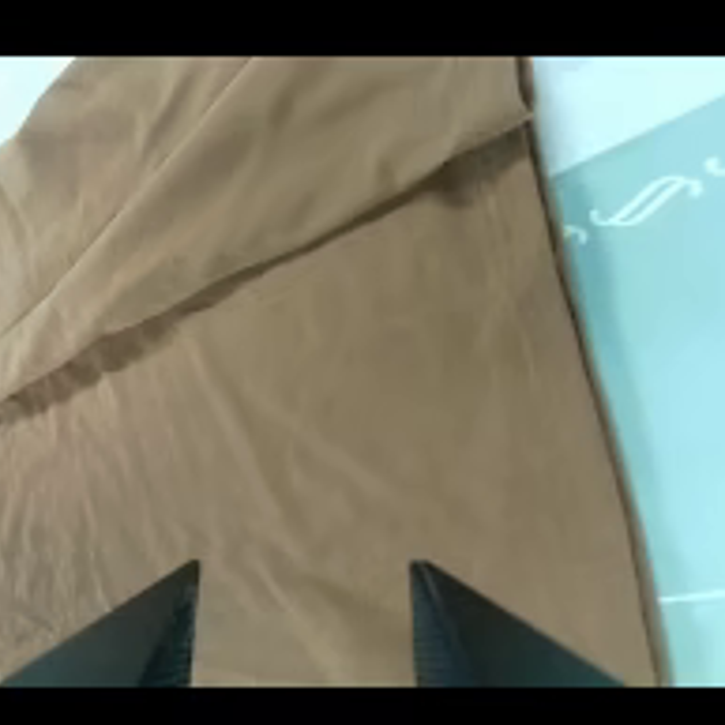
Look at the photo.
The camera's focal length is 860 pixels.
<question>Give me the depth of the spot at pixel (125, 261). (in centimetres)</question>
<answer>42.4 cm</answer>
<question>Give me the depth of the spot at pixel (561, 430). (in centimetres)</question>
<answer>28.5 cm</answer>
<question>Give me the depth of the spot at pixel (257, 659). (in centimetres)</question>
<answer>38.2 cm</answer>
